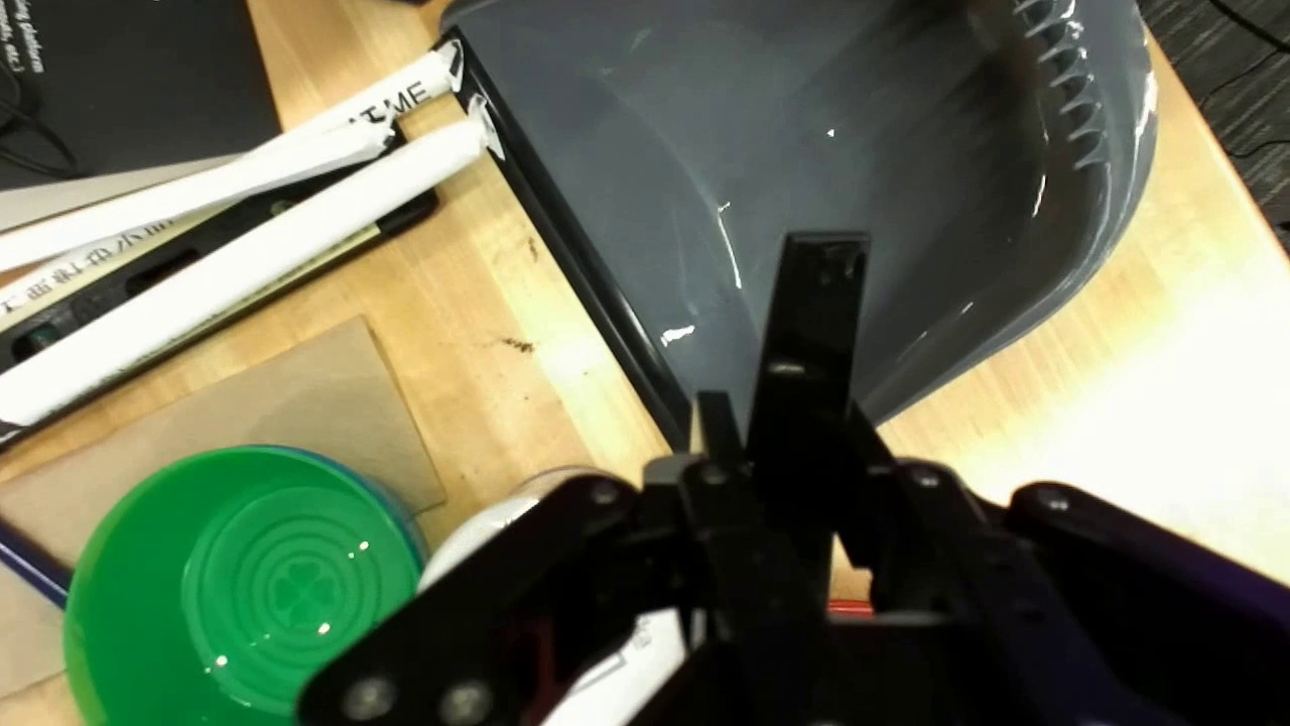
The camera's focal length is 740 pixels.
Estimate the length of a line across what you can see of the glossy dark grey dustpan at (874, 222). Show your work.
True size: about 20.8 cm
Edges: (535, 222), (1126, 222)
Size in pixels = 1126 - 535 = 591 px
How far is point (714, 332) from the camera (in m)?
0.295
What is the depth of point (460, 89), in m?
0.302
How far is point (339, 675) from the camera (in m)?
0.082
